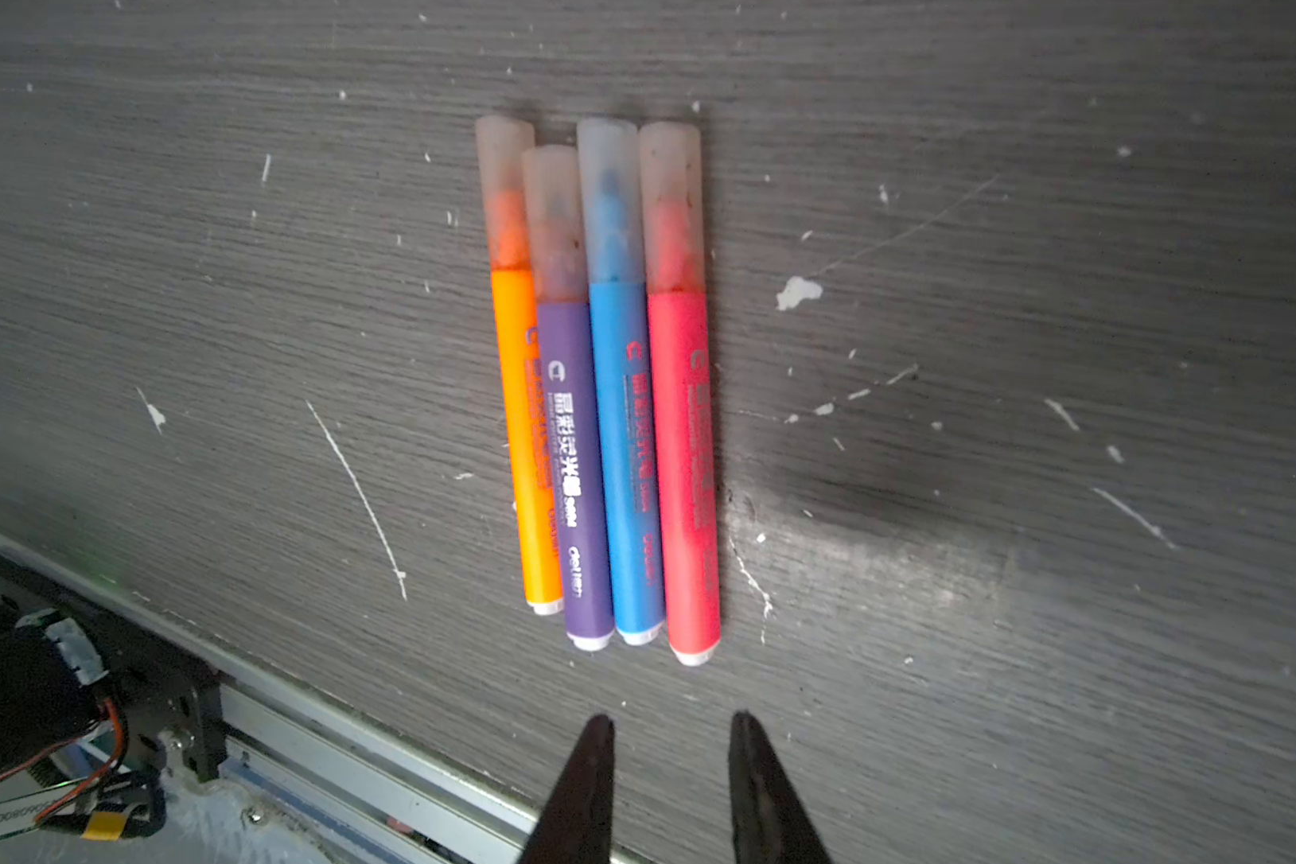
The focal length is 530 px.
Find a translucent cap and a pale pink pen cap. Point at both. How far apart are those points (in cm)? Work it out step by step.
Translucent cap: at (670, 140), depth ≈ 12.8 cm
Pale pink pen cap: at (505, 137), depth ≈ 13.9 cm
Offset in the image plane ≈ 4.3 cm
Depth offset = 13.9 - 12.8 = 1.1 cm
Distance = sqrt(offset in the image plane^2 + depth offset^2) = sqrt(4.3^2 + 1.1^2) = 4.4 cm
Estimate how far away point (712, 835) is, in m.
0.181
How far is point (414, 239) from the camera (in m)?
0.168
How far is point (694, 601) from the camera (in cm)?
14.9
